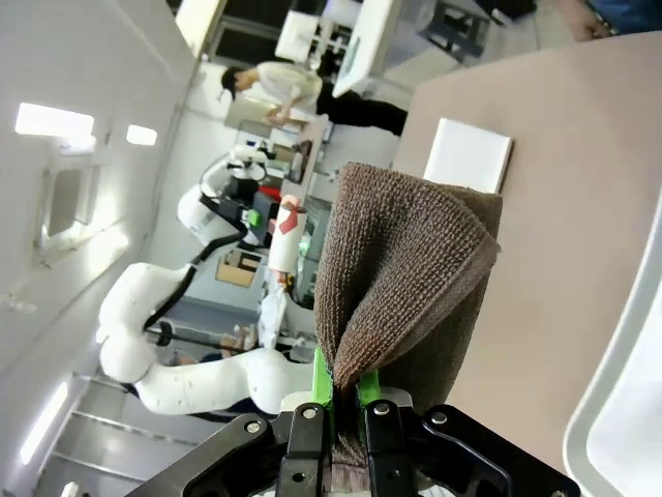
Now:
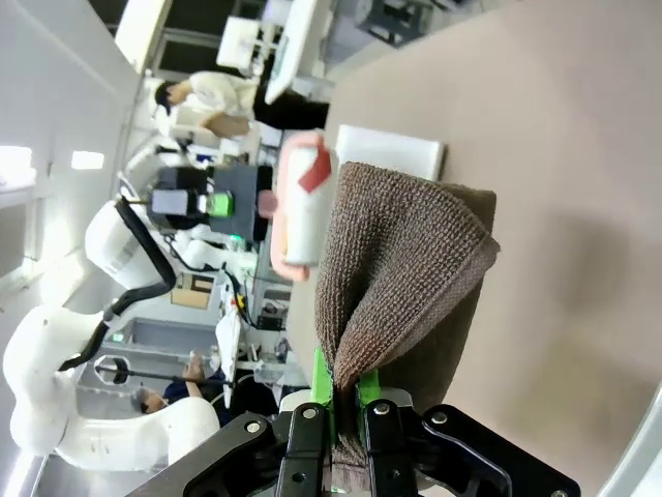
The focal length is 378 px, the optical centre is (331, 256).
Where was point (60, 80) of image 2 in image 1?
[125, 55]
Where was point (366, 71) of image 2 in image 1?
[447, 80]
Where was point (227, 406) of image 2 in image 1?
hidden
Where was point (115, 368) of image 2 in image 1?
[159, 331]
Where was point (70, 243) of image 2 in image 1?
[118, 213]
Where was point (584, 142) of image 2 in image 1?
[603, 141]
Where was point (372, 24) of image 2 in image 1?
[432, 32]
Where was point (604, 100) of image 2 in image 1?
[616, 117]
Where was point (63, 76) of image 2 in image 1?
[128, 52]
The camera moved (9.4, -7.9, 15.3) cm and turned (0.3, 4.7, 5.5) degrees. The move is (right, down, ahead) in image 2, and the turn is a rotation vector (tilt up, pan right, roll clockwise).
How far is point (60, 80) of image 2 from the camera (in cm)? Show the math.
Match in image 1: (125, 55)
Lens distortion: too large to triangulate
Depth ≈ 233.5 cm
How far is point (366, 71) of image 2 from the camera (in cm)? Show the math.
Match in image 1: (447, 80)
Lens distortion: too large to triangulate
Depth ≈ 61.2 cm
